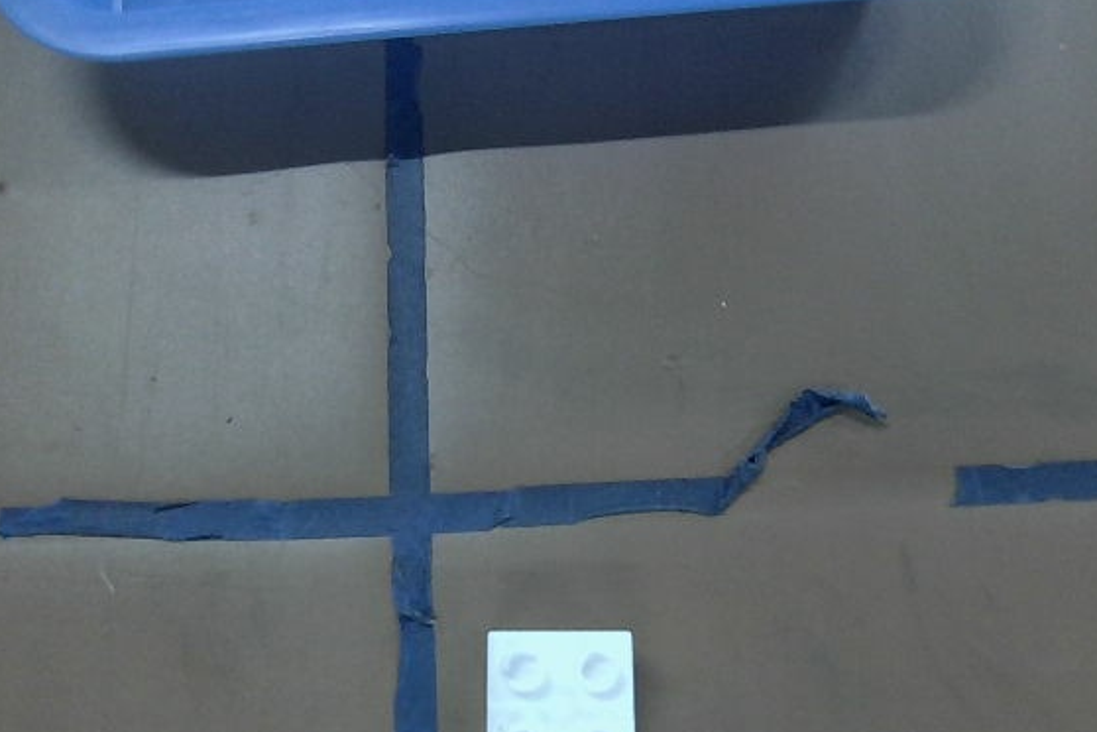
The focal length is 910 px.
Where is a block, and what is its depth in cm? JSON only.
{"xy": [557, 683], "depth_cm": 19.9}
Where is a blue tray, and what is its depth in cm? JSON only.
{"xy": [89, 14], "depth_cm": 22.0}
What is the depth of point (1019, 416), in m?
0.230
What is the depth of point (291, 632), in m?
0.220
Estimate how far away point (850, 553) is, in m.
0.223
